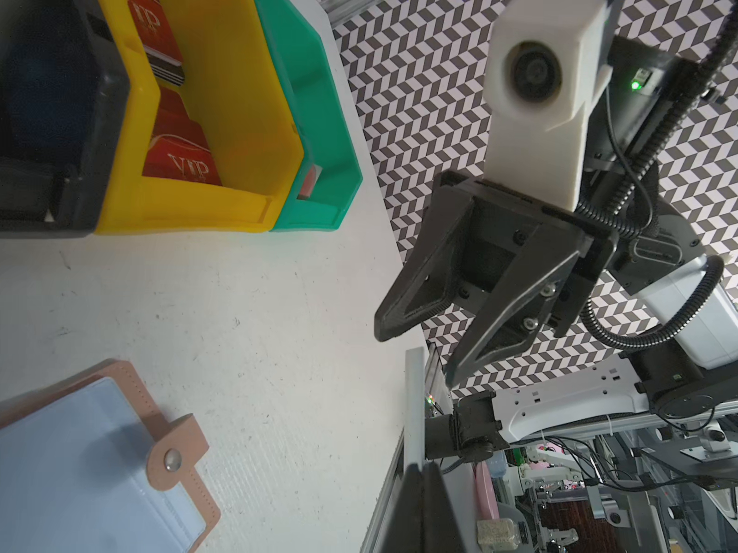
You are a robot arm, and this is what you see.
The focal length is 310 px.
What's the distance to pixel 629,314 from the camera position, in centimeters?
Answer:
65.5 cm.
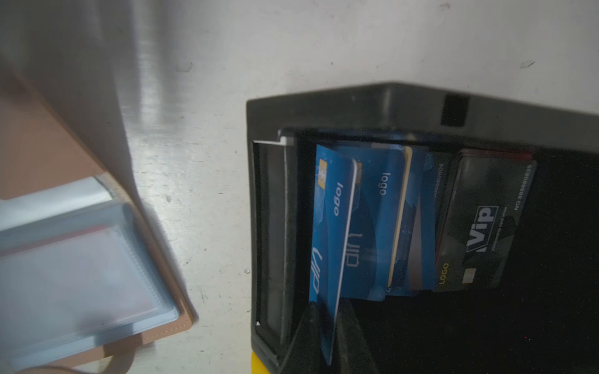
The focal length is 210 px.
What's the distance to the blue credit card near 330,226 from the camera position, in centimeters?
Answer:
7.9 cm.
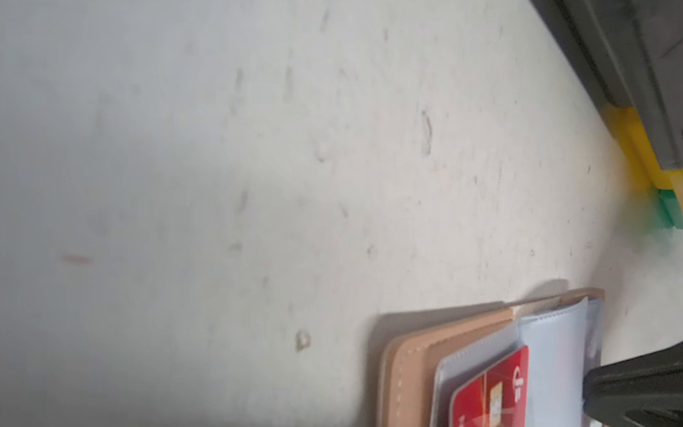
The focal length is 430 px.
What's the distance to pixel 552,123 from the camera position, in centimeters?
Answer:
14.0 cm.
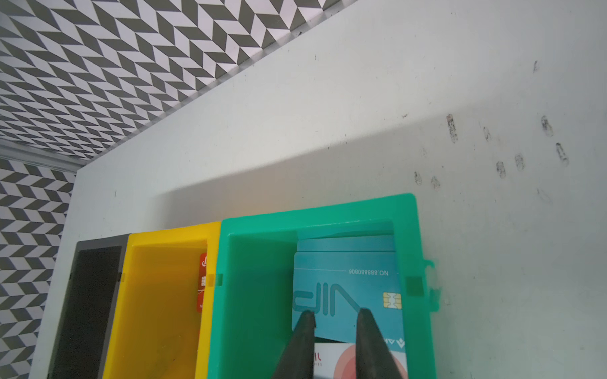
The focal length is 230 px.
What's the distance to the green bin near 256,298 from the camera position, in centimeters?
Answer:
14.9 cm.
